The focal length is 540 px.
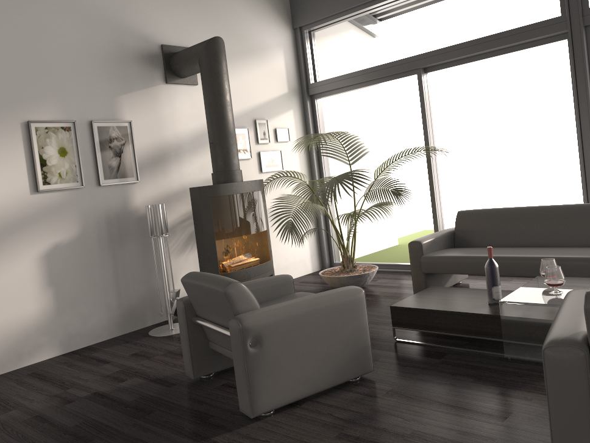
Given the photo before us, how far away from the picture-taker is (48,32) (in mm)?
4487

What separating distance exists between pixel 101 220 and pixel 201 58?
1741 millimetres

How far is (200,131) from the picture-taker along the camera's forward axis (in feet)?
18.4

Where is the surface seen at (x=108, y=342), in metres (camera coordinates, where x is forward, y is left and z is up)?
(4.71, 1.61, -1.04)

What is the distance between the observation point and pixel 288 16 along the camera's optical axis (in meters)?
6.67

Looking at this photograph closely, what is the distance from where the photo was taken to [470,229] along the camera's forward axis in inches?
198

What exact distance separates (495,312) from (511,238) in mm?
1643

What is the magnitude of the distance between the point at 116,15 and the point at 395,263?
3952 millimetres

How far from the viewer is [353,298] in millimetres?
3120

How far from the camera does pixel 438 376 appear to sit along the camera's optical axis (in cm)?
310

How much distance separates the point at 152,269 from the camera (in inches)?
203

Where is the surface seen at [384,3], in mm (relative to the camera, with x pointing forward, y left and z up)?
(5901, -1000, 2424)

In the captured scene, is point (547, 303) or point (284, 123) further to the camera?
point (284, 123)

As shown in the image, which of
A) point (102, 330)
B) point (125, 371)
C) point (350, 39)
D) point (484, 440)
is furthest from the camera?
point (350, 39)

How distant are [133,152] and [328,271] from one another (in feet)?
7.56

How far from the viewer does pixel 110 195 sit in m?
4.86

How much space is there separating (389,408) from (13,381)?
278cm

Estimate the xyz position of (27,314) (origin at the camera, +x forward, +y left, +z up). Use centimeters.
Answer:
(433, 211, -73)

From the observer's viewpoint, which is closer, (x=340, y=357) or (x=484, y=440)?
(x=484, y=440)

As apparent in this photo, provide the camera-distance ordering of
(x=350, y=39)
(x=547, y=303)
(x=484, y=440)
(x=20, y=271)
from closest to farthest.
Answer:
1. (x=484, y=440)
2. (x=547, y=303)
3. (x=20, y=271)
4. (x=350, y=39)

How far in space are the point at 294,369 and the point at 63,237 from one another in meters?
2.62

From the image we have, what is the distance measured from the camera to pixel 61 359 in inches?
173

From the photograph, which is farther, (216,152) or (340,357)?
(216,152)
